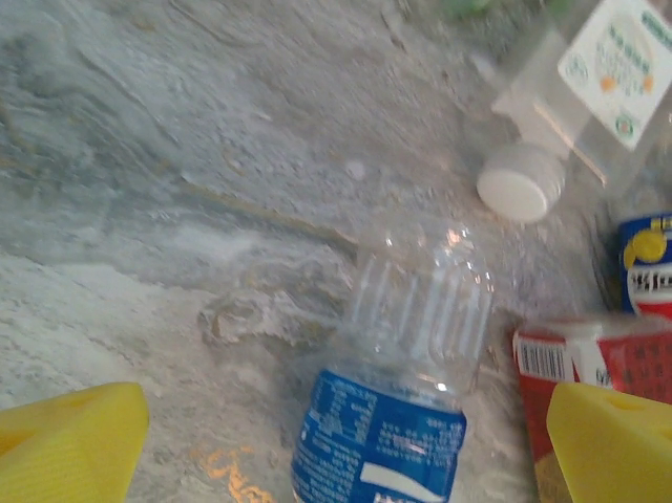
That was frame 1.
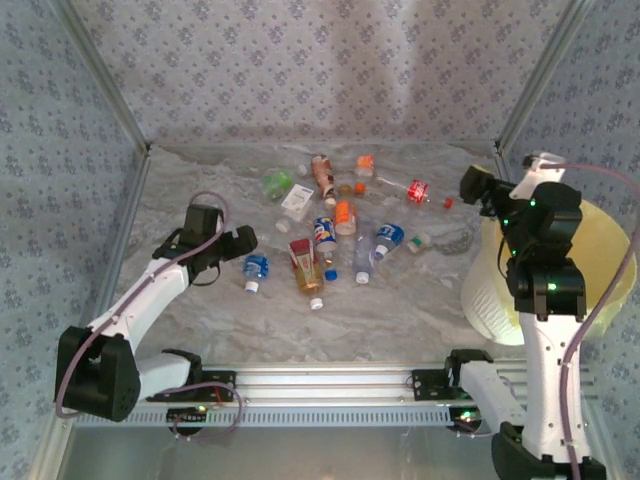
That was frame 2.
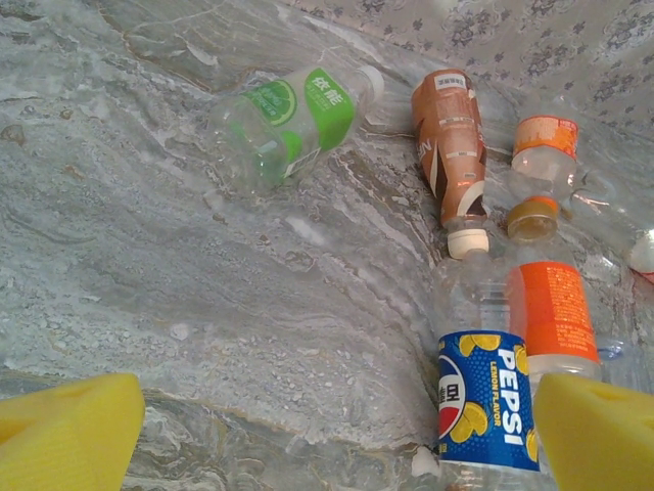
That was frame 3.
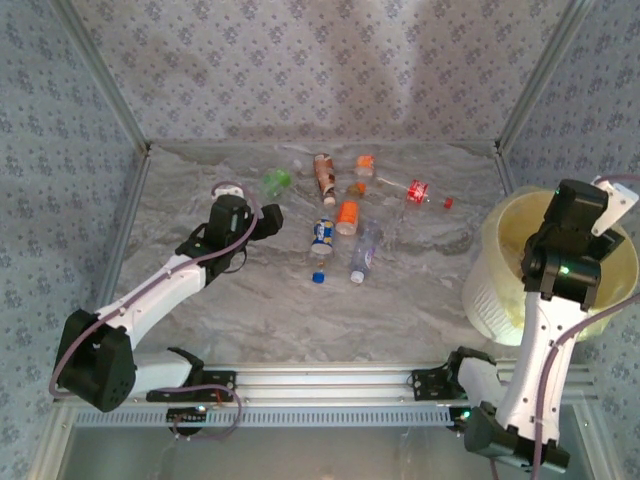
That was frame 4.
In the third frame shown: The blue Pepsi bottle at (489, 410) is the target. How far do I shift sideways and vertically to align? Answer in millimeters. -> right 90 mm, down 115 mm
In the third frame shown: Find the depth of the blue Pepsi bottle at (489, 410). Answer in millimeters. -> 232 mm
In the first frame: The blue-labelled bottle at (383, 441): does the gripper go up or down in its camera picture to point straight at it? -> down
